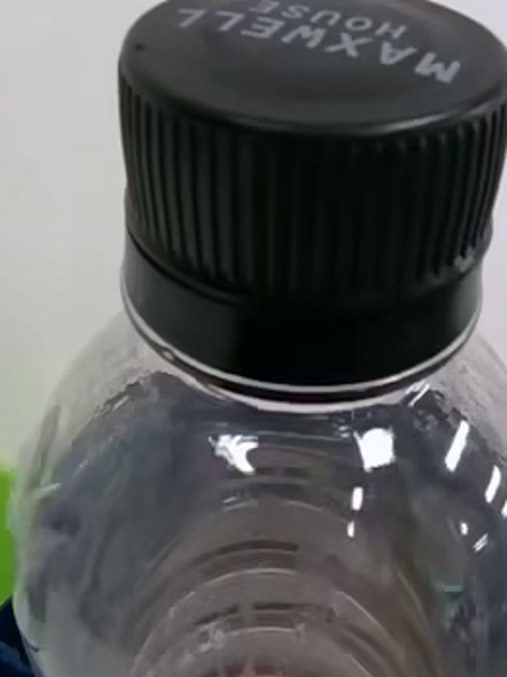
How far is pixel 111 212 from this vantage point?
397 mm

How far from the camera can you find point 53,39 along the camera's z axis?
0.371 metres

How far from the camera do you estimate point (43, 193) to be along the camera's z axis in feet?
1.266

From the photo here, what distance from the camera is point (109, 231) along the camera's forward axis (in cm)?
39.9

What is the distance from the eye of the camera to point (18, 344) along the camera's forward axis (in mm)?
402

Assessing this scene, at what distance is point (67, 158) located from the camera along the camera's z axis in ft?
1.263

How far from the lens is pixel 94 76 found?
1.248 ft
